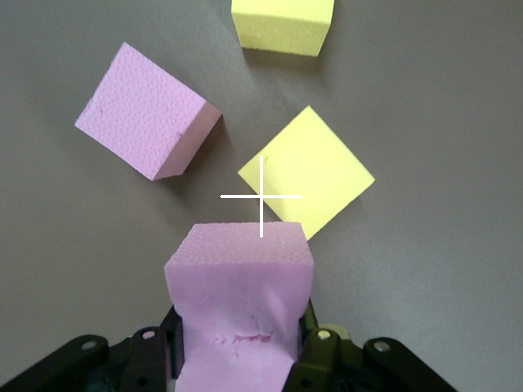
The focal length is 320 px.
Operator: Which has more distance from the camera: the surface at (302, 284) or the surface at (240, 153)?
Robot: the surface at (240, 153)
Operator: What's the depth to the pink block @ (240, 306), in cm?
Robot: 12.4 cm
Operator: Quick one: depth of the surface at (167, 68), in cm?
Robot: 24.8 cm
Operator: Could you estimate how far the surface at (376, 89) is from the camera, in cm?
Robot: 24.6 cm
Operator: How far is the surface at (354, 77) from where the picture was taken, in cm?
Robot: 24.5 cm
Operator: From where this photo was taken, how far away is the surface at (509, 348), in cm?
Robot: 27.0 cm
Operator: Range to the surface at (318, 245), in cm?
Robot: 26.3 cm
